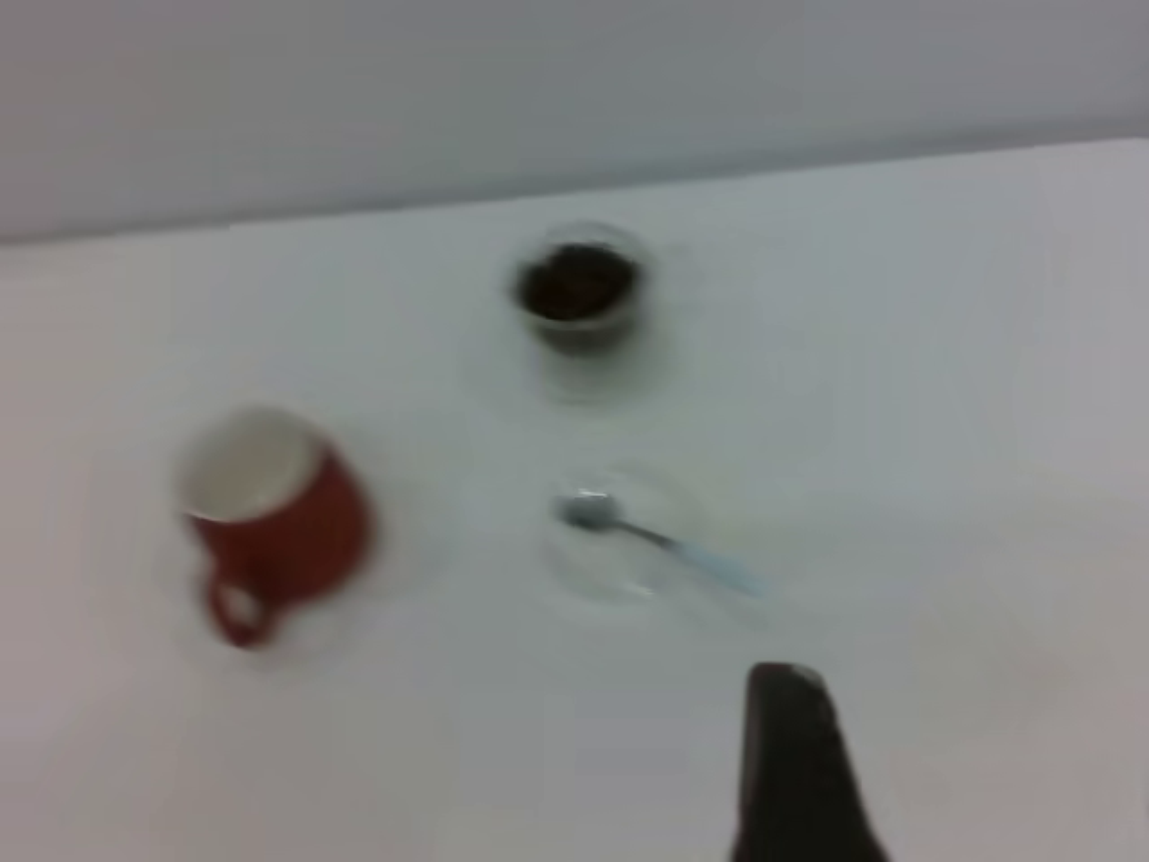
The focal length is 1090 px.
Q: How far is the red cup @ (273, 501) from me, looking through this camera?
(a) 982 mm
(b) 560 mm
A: b
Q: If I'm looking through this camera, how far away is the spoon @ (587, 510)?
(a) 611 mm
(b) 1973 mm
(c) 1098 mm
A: a
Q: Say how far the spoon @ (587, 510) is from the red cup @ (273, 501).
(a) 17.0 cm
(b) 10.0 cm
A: a
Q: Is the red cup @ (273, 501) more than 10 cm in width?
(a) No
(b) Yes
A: a
